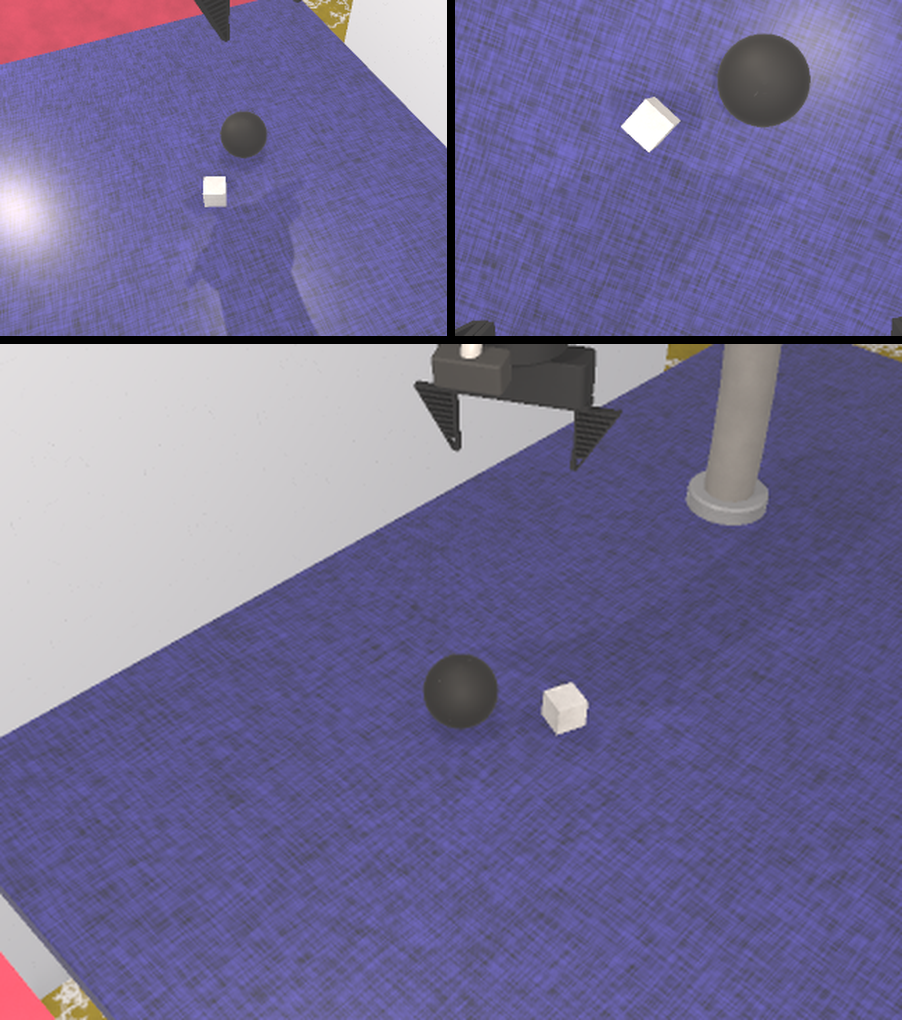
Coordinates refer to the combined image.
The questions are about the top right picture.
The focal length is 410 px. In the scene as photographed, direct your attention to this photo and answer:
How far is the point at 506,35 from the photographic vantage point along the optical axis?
13.62 inches

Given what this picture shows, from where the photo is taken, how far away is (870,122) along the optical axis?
308 millimetres

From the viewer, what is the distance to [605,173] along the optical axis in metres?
0.359

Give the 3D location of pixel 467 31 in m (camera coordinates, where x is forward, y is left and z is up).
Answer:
(0.351, 0.171, 0.115)

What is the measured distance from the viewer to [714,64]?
320 millimetres

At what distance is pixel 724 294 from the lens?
36.5 centimetres

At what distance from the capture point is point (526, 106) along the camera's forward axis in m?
0.358

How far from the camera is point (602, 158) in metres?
0.356

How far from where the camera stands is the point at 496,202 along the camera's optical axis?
38.3 centimetres

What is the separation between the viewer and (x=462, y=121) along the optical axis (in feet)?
1.217

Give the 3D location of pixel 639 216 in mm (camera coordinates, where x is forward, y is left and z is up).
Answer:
(362, 31, -39)
